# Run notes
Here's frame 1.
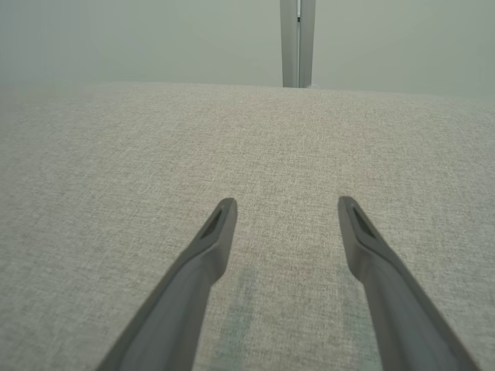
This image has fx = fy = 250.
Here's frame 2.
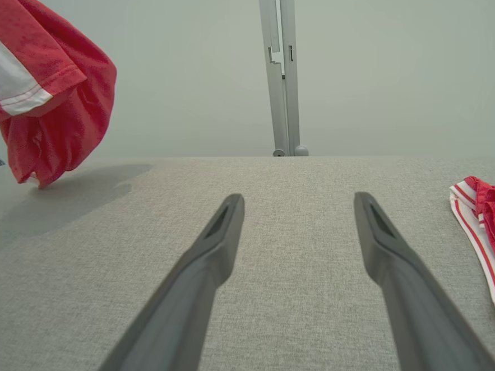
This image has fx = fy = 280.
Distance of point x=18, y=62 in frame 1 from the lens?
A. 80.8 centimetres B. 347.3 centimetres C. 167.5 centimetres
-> A. 80.8 centimetres
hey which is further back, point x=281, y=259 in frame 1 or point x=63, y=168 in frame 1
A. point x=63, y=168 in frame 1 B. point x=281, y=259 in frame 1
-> A. point x=63, y=168 in frame 1
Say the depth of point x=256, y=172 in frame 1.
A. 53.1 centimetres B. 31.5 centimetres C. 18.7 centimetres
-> C. 18.7 centimetres
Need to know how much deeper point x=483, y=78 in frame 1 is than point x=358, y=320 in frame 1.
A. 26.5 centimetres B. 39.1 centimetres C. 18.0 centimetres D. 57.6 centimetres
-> B. 39.1 centimetres
